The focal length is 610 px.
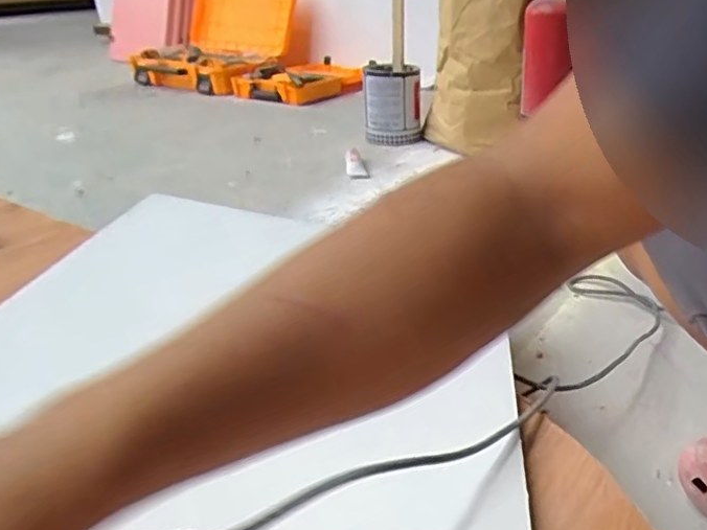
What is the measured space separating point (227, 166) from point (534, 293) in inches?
56.43

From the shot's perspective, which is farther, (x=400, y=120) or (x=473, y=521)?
(x=400, y=120)

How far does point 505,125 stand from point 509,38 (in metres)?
0.207

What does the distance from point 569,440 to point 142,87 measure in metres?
2.650

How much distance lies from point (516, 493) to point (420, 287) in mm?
284

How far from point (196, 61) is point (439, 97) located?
1.423 meters

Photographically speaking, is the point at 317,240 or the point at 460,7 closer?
the point at 317,240

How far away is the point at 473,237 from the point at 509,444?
0.973ft

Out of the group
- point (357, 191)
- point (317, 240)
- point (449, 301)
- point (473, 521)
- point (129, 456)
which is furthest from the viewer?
point (357, 191)

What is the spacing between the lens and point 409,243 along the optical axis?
0.236 metres

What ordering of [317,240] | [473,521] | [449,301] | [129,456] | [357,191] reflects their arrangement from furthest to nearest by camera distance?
[357,191]
[473,521]
[317,240]
[449,301]
[129,456]

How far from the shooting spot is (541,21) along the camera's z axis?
1.234m

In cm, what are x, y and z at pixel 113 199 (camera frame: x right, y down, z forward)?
(-58.7, -16.6, 164.6)

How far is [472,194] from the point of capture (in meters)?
0.245

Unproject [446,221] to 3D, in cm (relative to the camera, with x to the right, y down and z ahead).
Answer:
(3.7, -1.8, 23.8)

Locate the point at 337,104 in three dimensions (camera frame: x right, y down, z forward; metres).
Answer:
(-0.050, -0.595, 2.276)

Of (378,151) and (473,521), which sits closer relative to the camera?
(473,521)

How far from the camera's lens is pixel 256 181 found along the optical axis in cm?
154.8

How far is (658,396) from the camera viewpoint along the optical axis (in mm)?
702

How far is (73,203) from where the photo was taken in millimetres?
1598

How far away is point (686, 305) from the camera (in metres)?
0.425

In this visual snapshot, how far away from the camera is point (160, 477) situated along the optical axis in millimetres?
220

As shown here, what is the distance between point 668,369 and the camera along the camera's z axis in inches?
29.35
